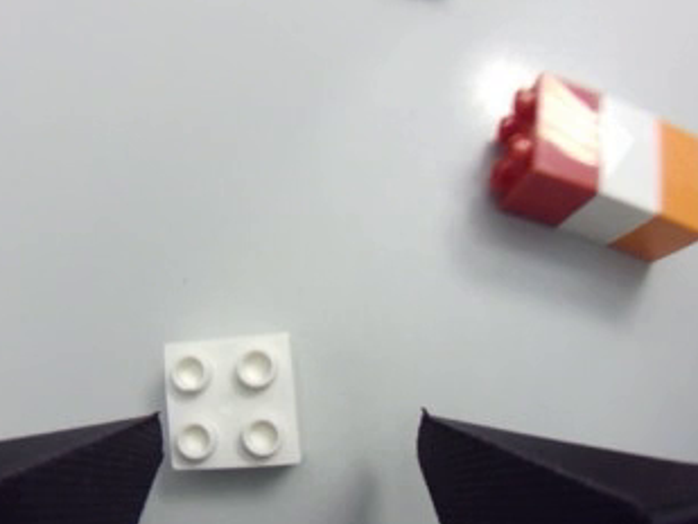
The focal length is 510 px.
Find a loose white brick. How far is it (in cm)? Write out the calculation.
Position in the image: (231, 400)
Edges: (224, 339), (234, 467)
Size in the image = sqrt((234 - 224)^2 + (467 - 339)^2) = 128 px
Physical size ≈ 3.1 cm
Depth = focal length * physical size / size in the image = 510 * 3.1 / 128 = 12.4 cm
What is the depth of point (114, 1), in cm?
17.3
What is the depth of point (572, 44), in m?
0.15
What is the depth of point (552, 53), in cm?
15.1
